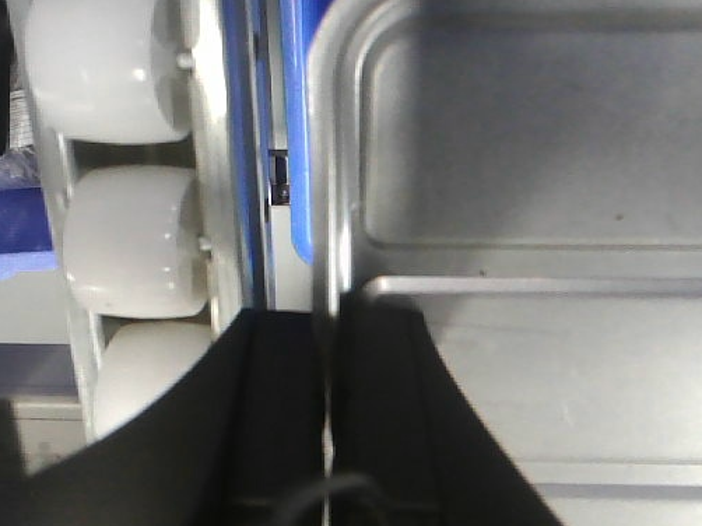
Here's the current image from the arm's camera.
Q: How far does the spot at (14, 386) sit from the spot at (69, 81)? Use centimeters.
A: approx. 11 cm
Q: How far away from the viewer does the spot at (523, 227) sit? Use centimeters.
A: approx. 12 cm
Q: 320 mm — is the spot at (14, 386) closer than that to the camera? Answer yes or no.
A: yes
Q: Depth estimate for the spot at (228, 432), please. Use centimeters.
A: approx. 8 cm
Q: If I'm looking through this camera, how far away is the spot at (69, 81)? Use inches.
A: approx. 5 in
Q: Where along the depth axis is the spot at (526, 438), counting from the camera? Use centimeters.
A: approx. 14 cm
